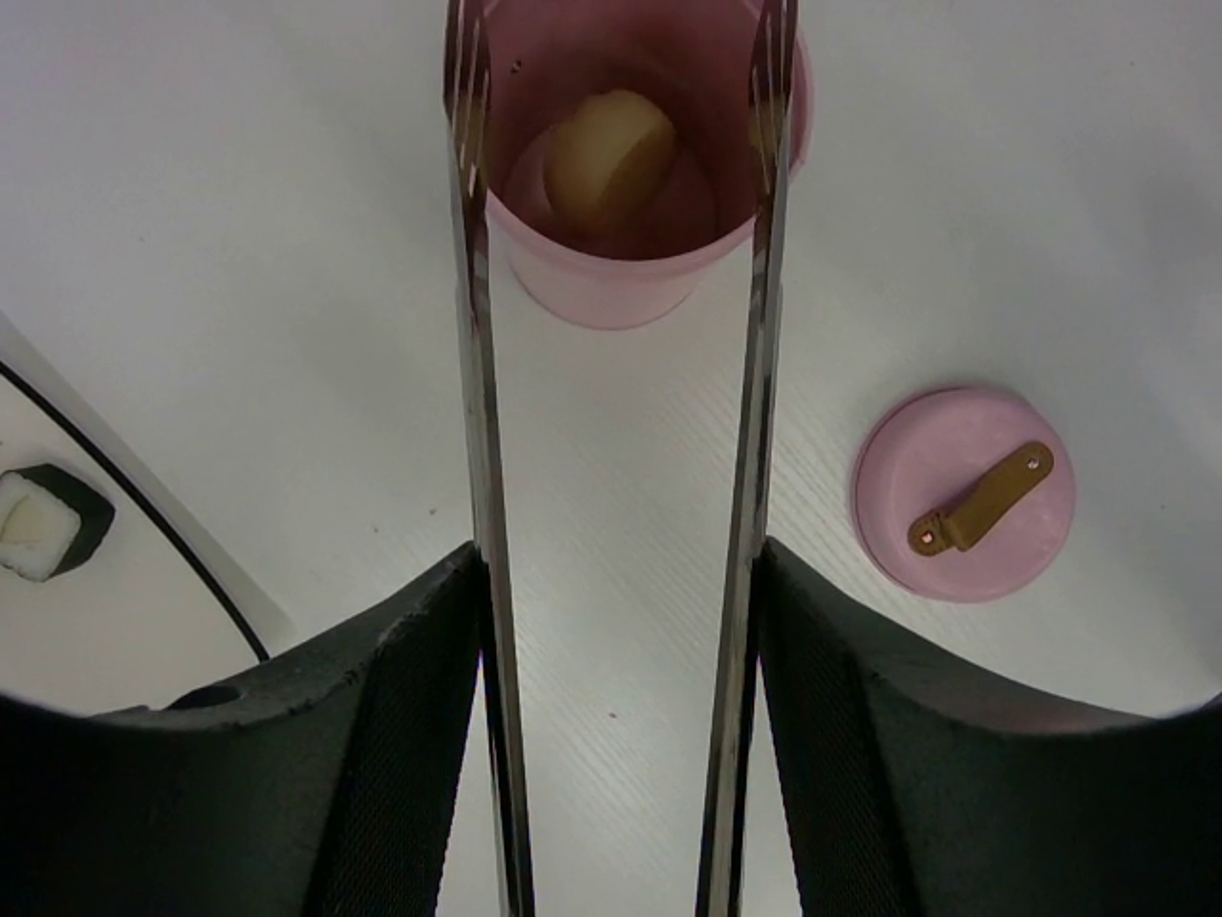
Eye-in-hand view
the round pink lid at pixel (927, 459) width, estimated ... 10.7 centimetres
